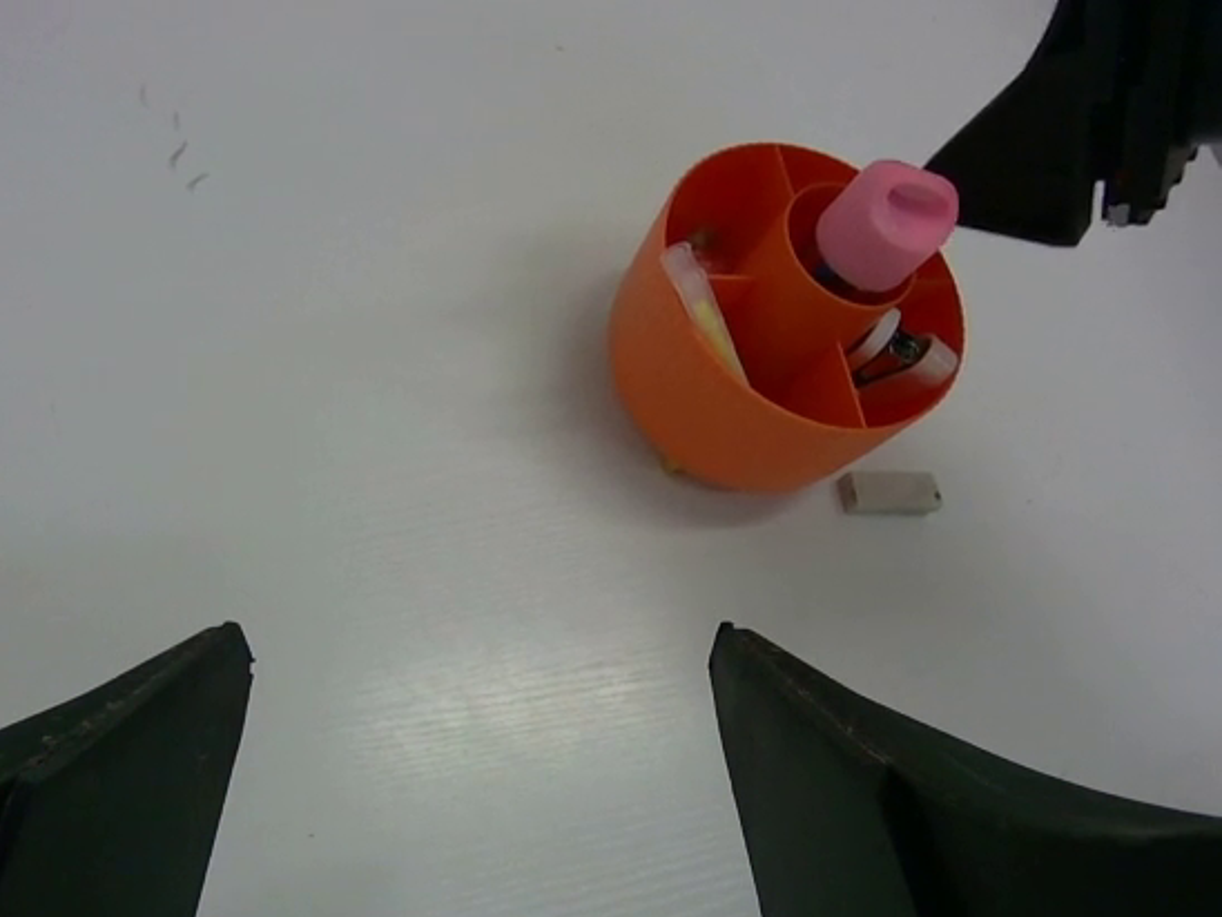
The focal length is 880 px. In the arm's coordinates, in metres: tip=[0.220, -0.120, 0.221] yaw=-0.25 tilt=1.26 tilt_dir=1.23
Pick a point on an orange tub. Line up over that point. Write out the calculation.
Orange tub: at (710, 402)
Where the gripper would land: (354, 784)
Offset right in the picture: about 0.131 m
Offset up in the picture: about 0.149 m
Picture right, in the arm's axes = (cos(yaw), sin(yaw)) = (cos(-0.25), sin(-0.25)) = (0.969, -0.247)
Picture up, in the arm's axes = (-sin(yaw), cos(yaw)) = (0.247, 0.969)
Move = offset right * picture right + offset up * picture up = 0.131 * (0.969, -0.247) + 0.149 * (0.247, 0.969) = (0.164, 0.112) m
Goal = tip + move = (0.220, -0.120) + (0.164, 0.112) = (0.384, -0.008) m
Length of the move = sqrt(0.164^2 + 0.112^2) = 0.199 m
Lined up before the move (within 0.02 m)? 0.199 >= 0.02, so no
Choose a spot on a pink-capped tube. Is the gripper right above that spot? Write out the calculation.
Pink-capped tube: at (884, 219)
Where the gripper would land: (354, 784)
Offset right in the picture: about 0.166 m
Offset up in the picture: about 0.187 m
Picture right, in the arm's axes = (cos(yaw), sin(yaw)) = (cos(-0.25), sin(-0.25)) = (0.969, -0.247)
Picture up, in the arm's axes = (-sin(yaw), cos(yaw)) = (0.247, 0.969)
Move = offset right * picture right + offset up * picture up = 0.166 * (0.969, -0.247) + 0.187 * (0.247, 0.969) = (0.207, 0.140) m
Goal = tip + move = (0.220, -0.120) + (0.207, 0.140) = (0.427, 0.020) m
Length of the move = sqrt(0.207^2 + 0.140^2) = 0.250 m
Lined up (within 0.02 m)? 0.250 >= 0.02, so no
